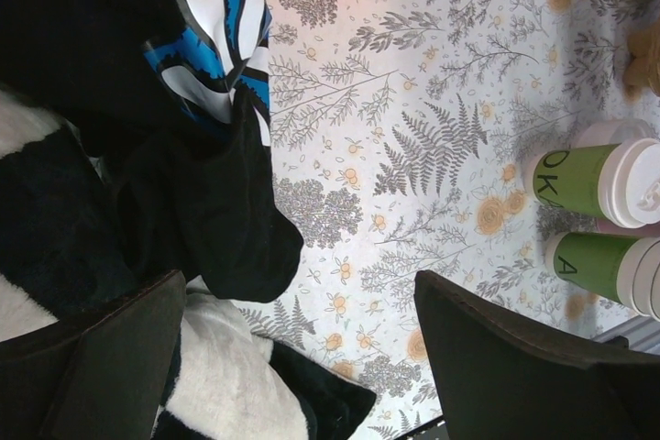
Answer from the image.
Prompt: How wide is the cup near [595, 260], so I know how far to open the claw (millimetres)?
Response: 66 millimetres

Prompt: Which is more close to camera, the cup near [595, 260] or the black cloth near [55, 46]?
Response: the black cloth

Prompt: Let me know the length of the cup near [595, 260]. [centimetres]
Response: 10.3 centimetres

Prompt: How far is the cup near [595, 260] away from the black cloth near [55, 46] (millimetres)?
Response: 544 millimetres

